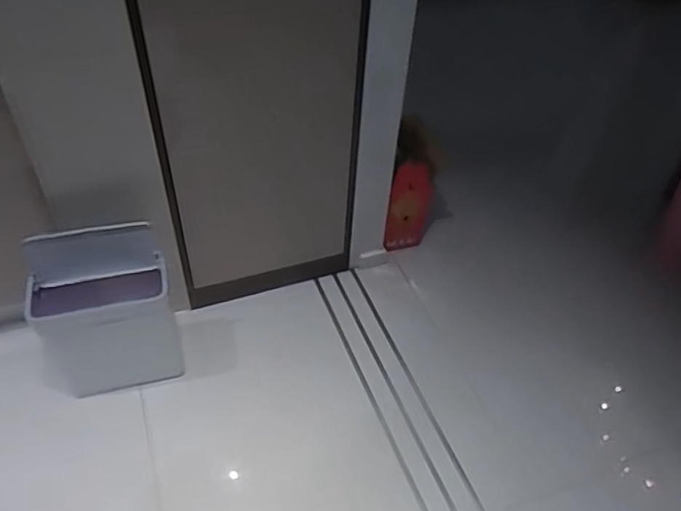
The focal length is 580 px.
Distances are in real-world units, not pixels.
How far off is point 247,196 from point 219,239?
0.138 m

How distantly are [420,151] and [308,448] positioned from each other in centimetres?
99.1

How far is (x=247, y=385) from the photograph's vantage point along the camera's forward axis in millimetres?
1453

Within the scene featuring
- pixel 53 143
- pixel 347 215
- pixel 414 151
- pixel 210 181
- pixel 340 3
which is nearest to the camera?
pixel 340 3

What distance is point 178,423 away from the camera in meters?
1.388

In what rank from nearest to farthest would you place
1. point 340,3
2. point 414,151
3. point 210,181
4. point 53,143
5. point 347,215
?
point 340,3, point 53,143, point 210,181, point 347,215, point 414,151

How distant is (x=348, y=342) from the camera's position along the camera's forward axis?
171.4 cm

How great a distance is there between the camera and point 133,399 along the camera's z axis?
138.4 centimetres

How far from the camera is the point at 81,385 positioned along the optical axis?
136.8cm

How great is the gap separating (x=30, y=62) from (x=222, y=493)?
0.993 meters

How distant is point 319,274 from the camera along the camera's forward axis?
1.677 metres

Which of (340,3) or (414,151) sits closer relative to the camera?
(340,3)

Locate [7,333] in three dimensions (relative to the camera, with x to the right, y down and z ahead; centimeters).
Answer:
(-78.8, 18.3, 137.3)

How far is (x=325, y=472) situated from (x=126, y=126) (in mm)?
903

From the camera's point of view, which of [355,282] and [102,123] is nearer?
[102,123]

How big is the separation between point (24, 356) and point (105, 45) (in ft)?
2.548

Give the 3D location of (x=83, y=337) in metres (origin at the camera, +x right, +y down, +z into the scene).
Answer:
(-0.600, 0.191, 1.351)

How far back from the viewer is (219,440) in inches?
54.49

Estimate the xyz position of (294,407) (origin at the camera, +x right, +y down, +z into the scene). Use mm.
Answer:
(-117, 387, 1473)

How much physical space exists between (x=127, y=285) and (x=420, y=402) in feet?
2.954

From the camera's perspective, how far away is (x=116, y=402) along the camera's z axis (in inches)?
54.21

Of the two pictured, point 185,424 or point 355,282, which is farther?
point 355,282

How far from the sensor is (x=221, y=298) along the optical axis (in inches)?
62.51
